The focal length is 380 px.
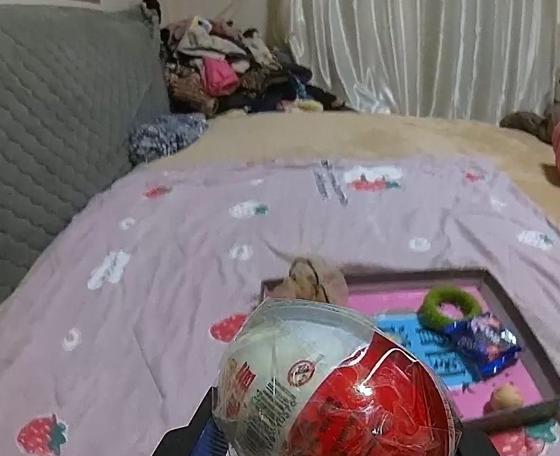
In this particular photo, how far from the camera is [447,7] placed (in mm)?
2169

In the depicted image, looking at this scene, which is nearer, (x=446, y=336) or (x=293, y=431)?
(x=293, y=431)

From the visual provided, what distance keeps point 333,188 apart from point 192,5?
7.307ft

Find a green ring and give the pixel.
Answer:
(450,308)

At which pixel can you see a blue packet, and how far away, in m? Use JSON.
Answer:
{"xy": [481, 345], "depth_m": 0.343}

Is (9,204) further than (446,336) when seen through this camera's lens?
Yes

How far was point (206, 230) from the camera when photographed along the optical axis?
635mm

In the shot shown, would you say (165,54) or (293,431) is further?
(165,54)

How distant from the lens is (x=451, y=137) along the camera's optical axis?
47.88 inches

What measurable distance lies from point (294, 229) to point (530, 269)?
15.05 inches

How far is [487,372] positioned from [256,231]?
0.41 meters

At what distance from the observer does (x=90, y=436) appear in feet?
0.96

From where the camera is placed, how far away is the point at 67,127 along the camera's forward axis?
33.20 inches

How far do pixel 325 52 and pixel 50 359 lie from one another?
2.38 meters

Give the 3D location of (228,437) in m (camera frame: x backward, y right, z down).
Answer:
(-0.084, -0.014, 0.051)

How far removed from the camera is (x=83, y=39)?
3.121ft

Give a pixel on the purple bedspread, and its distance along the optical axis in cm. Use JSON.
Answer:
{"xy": [139, 305], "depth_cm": 47.4}

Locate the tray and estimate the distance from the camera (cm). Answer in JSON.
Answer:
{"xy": [527, 330], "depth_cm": 35.5}

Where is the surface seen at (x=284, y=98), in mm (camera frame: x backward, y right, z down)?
(-1881, 8, -667)

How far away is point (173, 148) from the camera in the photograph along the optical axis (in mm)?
1189

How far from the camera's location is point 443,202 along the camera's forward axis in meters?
0.69
